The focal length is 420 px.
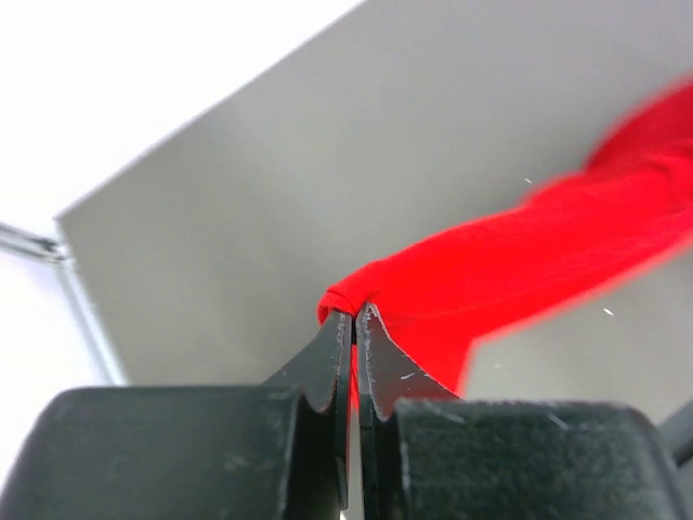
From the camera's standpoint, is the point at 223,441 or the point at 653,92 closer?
the point at 223,441

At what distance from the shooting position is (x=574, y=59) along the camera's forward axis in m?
0.586

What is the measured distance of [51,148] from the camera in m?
0.575

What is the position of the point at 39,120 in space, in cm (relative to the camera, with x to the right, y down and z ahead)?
(-40.0, -17.9, 53.4)

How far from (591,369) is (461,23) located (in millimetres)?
520

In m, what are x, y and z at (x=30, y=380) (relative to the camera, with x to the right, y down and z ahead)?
(-0.399, 0.149, 0.519)

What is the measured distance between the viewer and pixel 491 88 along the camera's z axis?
59.5cm

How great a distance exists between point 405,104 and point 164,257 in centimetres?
41.5

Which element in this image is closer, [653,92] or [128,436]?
[128,436]

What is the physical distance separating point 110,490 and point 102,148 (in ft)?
2.340

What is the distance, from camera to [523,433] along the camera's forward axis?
0.032 metres

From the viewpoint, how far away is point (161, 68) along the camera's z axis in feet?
1.892

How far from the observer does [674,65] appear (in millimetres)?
559

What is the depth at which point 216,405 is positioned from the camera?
0.034m

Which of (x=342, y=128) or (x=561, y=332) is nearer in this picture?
(x=561, y=332)

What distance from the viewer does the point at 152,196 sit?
64.5 cm

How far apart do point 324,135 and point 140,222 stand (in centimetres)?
30.7

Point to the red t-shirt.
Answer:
(521, 261)
